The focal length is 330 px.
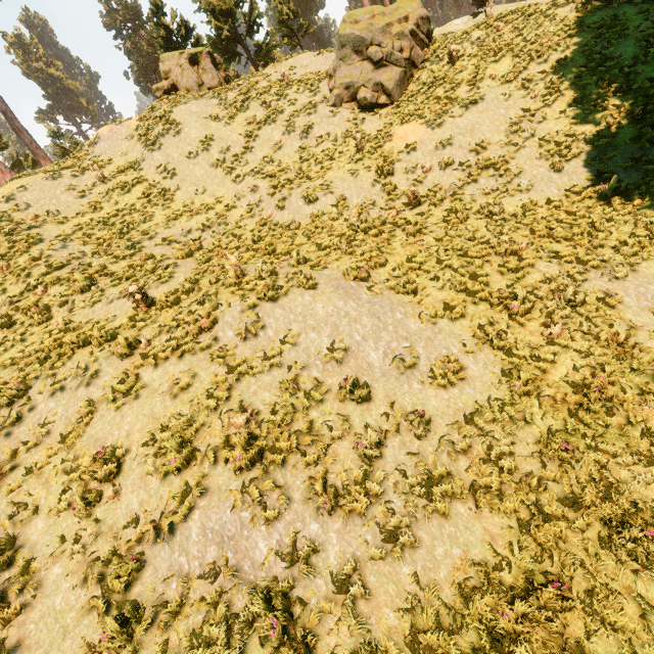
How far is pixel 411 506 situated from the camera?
531 centimetres

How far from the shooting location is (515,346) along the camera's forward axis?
284 inches

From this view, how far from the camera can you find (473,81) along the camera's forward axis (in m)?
13.9

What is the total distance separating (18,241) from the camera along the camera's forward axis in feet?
41.1

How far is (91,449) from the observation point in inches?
252

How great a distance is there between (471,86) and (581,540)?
52.5 ft

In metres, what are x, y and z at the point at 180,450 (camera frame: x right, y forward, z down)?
(-2.60, 5.79, 2.18)

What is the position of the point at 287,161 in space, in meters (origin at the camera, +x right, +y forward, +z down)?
(-1.80, 14.95, -7.54)

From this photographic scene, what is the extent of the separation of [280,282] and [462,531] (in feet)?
21.6

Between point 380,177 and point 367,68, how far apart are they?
5903 millimetres

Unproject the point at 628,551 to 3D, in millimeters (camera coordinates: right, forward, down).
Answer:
(4343, 4703, 3226)

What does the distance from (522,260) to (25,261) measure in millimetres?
16634

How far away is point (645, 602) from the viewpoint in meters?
4.30

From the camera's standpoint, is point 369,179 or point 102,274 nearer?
point 102,274

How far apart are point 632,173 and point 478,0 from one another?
22.4 meters

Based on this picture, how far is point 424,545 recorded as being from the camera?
5.04 metres

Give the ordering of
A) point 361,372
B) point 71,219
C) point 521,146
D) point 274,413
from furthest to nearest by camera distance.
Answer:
point 71,219 > point 521,146 > point 361,372 > point 274,413

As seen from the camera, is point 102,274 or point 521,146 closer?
point 102,274

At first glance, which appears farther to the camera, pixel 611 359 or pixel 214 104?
pixel 214 104

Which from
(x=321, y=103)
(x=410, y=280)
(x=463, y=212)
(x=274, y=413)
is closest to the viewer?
(x=274, y=413)

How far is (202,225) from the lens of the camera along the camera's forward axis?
529 inches

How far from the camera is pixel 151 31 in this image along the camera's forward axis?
160ft

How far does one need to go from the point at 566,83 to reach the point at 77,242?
19.9 m
